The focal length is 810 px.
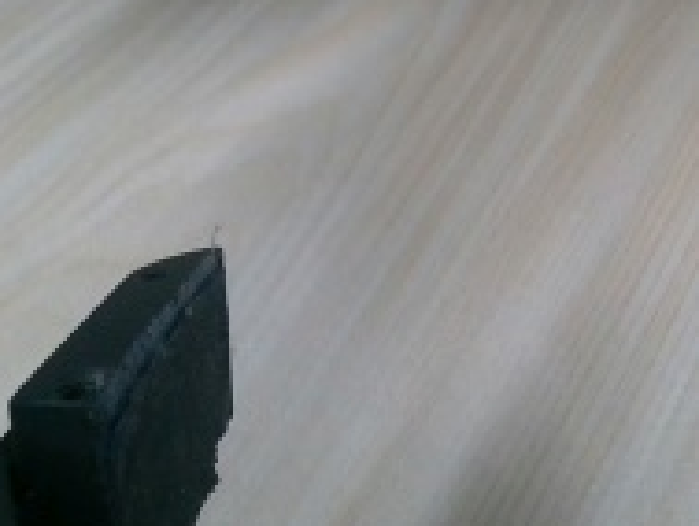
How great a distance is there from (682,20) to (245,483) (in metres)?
0.155

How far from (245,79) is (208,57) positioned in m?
0.012

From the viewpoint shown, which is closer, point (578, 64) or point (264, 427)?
point (264, 427)

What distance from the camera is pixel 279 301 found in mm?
160

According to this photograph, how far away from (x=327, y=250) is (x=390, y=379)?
0.031 meters

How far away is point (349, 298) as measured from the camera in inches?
6.30

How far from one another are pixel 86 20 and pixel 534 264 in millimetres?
125

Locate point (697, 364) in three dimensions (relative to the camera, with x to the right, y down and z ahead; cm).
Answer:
(6.8, 2.0, 15.0)

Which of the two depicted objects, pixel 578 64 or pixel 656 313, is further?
pixel 578 64

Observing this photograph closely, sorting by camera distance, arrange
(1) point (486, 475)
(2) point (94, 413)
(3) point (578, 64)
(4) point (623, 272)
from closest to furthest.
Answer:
(2) point (94, 413) → (1) point (486, 475) → (4) point (623, 272) → (3) point (578, 64)

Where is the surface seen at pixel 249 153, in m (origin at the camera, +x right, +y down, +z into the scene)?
(-0.022, -0.024, 0.180)

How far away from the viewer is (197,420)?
88mm

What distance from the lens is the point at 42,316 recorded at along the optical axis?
0.160m

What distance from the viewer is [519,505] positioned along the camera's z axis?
5.44 inches

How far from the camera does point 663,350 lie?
0.152m

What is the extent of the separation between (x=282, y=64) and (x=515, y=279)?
78 mm

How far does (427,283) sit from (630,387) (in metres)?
0.044

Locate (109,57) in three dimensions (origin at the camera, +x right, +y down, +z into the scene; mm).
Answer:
(-57, -49, 196)

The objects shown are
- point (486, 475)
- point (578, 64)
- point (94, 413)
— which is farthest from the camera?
point (578, 64)

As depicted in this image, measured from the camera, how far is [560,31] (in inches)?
7.78

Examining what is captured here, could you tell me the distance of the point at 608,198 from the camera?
0.561 ft

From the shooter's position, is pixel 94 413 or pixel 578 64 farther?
pixel 578 64

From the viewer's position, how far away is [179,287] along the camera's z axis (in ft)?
0.290
